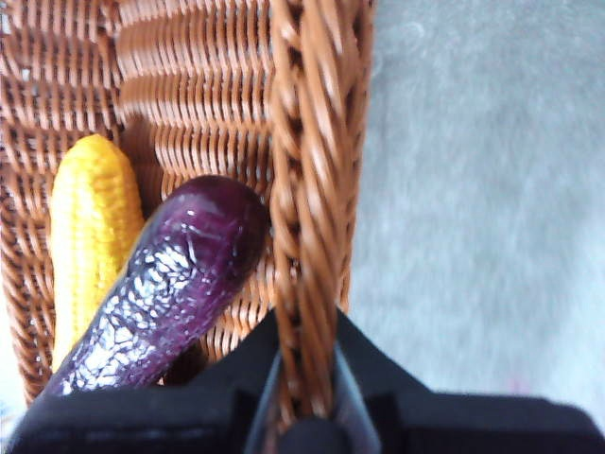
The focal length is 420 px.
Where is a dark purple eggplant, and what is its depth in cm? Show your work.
Pixel: (170, 284)
Opposite edges: (120, 276), (207, 330)
Span in pixels = sqrt((207 - 120)^2 + (330 - 276)^2) = 102 px
True span ≈ 3.4 cm
Distance from the camera = focal length * true span / span in pixels = 420 * 3.4 / 102 = 14.0 cm
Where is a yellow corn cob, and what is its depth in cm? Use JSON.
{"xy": [90, 228], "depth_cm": 18.3}
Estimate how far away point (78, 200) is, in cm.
18.1
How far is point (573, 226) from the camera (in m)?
0.185
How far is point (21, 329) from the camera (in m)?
0.210
